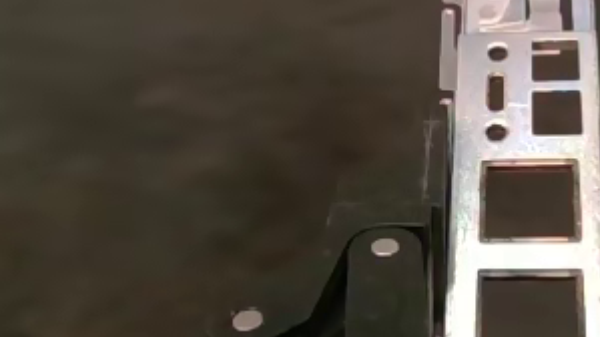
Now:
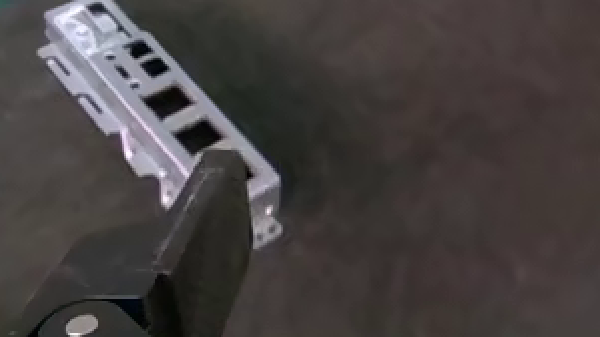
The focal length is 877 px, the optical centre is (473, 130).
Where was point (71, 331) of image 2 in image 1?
on the gripper
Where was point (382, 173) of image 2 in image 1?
hidden
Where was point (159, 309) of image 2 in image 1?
on the gripper
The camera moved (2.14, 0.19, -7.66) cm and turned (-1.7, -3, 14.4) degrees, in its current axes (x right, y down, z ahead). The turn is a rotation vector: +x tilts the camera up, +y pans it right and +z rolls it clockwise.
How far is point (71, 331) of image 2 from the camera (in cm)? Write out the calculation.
Same point in image 1: it moves with the camera, so can't triangulate
Estimated depth ≈ 10.3 cm
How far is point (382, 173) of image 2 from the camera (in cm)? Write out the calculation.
Same point in image 1: hidden, so can't triangulate
Estimated depth ≈ 34.9 cm
